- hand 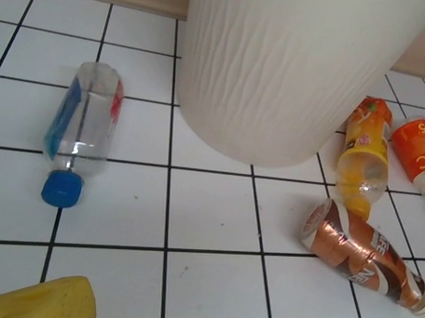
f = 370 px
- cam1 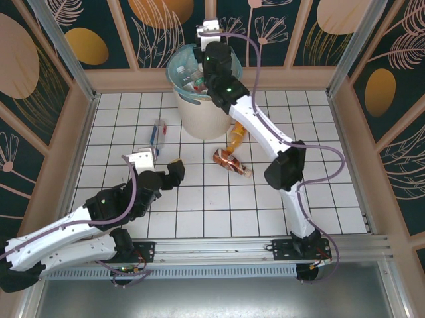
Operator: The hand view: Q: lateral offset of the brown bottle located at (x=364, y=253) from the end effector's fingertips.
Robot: Right by 10.1 centimeters.
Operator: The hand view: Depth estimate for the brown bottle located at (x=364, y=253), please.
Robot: 36.6 centimeters.
